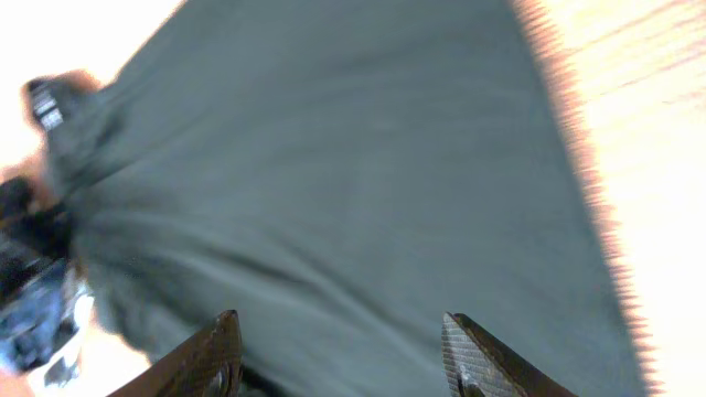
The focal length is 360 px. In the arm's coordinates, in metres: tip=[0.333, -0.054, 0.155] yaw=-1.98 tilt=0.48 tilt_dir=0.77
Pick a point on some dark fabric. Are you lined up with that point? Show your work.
Dark fabric: pixel (312, 176)
Spot straight below the gripper: (459, 194)
Error right in the image: about -0.116 m
Error up in the image: about 0.001 m
Image right, in the arm's axes = (cos(yaw), sin(yaw)) = (cos(-1.98), sin(-1.98)) = (-0.398, -0.917)
Image up, in the arm's axes = (-sin(yaw), cos(yaw)) = (0.917, -0.398)
Move = error right * image right + error up * image up = -0.116 * (-0.398, -0.917) + 0.001 * (0.917, -0.398) = (0.047, 0.106) m
Goal = tip + move = (0.333, -0.054) + (0.047, 0.106) = (0.380, 0.052) m
Distance to move = sqrt(0.047^2 + 0.106^2) = 0.116 m
Lined up (within 0.02 m)? 0.116 >= 0.02, so no
